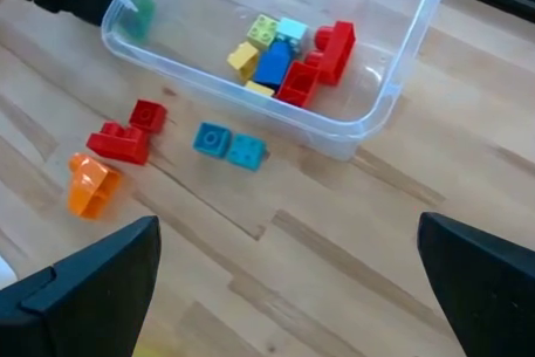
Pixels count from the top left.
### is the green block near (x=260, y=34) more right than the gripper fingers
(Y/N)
N

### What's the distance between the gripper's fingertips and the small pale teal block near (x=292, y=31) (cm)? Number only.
36

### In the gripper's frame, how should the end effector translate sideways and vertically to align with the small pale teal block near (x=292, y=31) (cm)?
2 to the right; 5 up

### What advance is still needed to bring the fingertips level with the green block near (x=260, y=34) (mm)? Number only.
371

